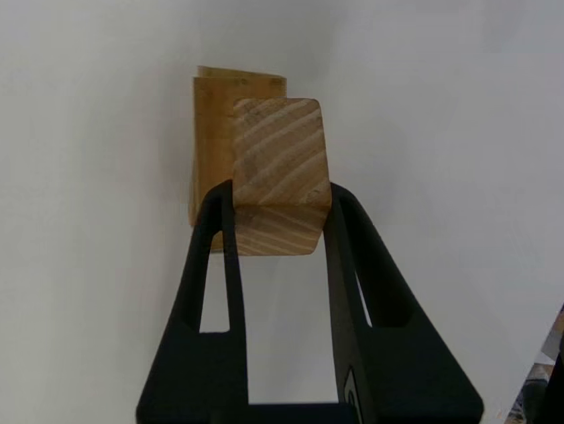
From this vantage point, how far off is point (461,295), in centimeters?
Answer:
22.9 cm from the camera.
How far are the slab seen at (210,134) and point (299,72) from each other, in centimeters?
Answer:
Straight line: 4.7 cm.
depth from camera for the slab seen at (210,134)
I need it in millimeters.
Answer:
About 160 mm.
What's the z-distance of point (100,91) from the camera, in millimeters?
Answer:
Around 164 mm.
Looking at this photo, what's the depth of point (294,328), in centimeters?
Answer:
It's 21.6 cm away.
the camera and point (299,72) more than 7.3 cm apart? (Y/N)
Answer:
Y
